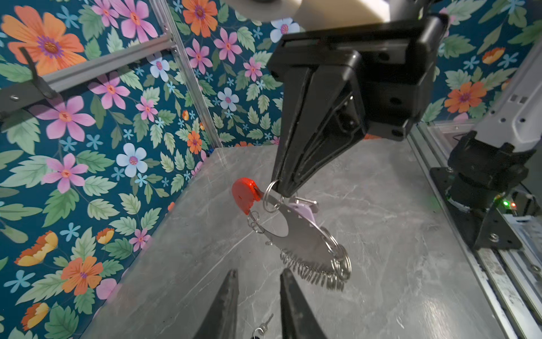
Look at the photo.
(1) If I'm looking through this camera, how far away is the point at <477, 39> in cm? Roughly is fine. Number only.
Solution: 48
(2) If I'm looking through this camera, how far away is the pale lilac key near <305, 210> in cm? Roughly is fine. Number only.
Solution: 14
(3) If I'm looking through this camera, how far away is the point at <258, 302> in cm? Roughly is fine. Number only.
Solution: 36
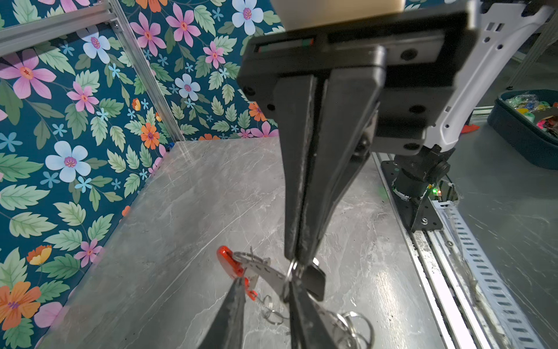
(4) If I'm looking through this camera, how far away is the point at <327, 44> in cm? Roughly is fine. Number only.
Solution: 9
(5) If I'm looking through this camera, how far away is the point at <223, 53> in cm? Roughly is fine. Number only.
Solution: 61
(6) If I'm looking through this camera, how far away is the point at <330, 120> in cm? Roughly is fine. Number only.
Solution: 8
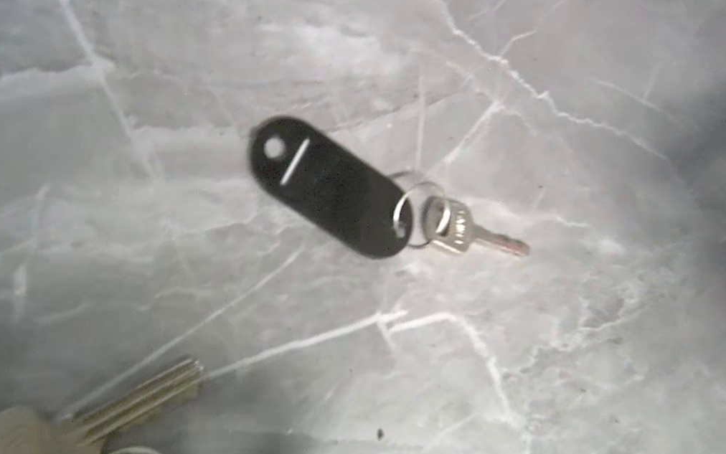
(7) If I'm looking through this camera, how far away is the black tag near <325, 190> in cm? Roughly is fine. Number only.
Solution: 13
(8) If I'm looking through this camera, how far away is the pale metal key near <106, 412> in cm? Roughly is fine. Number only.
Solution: 10
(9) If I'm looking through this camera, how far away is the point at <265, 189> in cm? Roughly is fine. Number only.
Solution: 13
